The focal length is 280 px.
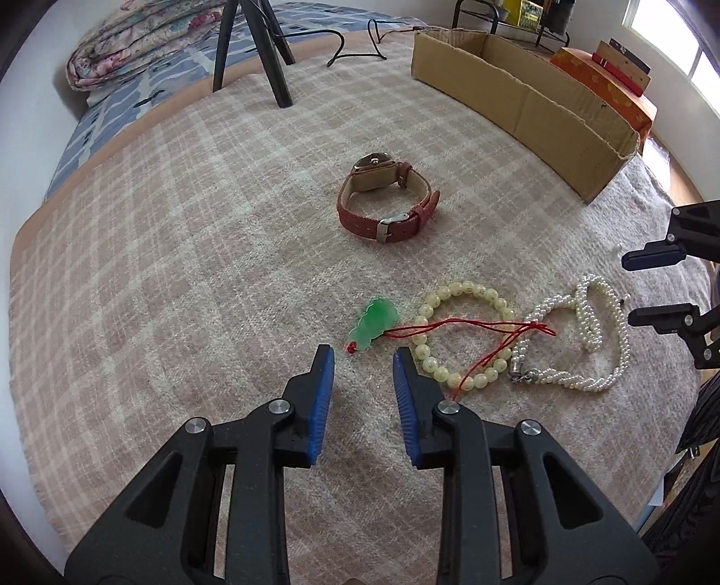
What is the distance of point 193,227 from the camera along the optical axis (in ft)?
0.558

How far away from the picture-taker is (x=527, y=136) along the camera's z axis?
20.1 cm

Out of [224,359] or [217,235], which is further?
[217,235]

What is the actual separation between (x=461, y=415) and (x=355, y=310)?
8.5cm

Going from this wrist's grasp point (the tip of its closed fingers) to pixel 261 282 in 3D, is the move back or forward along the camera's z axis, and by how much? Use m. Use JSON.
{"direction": "forward", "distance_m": 0.023}

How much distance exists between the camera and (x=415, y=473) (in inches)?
4.48

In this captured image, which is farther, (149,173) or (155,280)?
(149,173)

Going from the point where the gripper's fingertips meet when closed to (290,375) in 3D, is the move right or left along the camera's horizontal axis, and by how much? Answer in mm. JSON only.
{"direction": "left", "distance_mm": 35}

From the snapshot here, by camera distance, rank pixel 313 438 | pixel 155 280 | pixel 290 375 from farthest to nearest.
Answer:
pixel 155 280 → pixel 290 375 → pixel 313 438

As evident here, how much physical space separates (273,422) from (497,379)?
0.118 m

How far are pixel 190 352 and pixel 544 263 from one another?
23.1 centimetres

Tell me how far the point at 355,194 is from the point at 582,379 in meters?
0.194

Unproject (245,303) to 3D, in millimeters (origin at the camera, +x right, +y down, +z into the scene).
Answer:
(-66, 11, 148)

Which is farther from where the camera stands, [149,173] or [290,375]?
[149,173]

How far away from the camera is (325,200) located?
0.178 meters

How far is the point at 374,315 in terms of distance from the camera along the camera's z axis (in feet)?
0.475

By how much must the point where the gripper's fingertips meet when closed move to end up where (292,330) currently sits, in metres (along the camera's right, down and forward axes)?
(-0.036, -0.010, 0.012)

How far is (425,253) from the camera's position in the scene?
16.2cm

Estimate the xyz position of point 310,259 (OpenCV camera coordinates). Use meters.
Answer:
(-0.029, -0.015, 0.160)

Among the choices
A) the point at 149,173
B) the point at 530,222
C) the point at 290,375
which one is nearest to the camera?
the point at 290,375

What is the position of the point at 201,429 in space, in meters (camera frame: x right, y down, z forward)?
(-0.046, 0.042, 0.063)

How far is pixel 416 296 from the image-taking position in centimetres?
15.1

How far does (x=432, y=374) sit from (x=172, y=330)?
0.152 metres

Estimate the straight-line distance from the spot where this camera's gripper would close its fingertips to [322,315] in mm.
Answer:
31

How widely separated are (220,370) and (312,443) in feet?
0.290

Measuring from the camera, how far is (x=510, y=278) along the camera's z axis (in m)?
0.155

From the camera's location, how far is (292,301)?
14.9cm
